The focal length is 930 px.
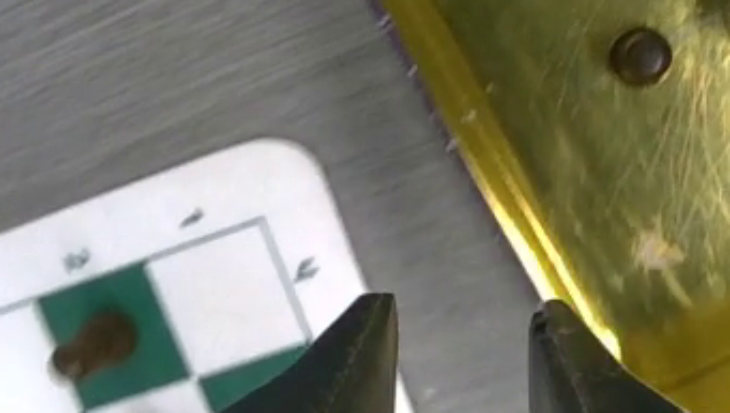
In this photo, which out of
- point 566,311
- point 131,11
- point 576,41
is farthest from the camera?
point 131,11

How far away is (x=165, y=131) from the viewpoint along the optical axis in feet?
0.874

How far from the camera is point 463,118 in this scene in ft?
0.679

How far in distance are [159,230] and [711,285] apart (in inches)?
6.07

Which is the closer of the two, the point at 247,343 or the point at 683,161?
the point at 683,161

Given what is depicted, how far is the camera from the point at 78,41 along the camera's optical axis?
0.875 feet

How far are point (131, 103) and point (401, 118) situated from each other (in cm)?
7.6

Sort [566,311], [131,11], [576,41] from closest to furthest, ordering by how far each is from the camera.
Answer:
[566,311], [576,41], [131,11]

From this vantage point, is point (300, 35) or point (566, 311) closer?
point (566, 311)

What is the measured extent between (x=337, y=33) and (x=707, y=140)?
0.337 feet

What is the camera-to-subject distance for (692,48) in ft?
0.757

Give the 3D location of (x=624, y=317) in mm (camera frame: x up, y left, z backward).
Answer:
(-30, -71, -247)

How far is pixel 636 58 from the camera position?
0.221m

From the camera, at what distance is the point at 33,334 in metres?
0.284

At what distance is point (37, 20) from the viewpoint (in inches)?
10.55

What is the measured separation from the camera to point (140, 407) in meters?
0.281

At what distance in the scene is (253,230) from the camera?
0.869 feet

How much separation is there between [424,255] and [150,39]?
0.315 ft

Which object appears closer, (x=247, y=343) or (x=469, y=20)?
(x=469, y=20)

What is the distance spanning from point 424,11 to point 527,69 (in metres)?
0.031

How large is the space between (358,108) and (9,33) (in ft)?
0.329

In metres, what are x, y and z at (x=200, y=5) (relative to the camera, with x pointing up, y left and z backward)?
(0.055, 0.044, -0.258)

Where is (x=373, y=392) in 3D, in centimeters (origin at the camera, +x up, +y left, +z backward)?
(-2.3, -0.1, -11.3)
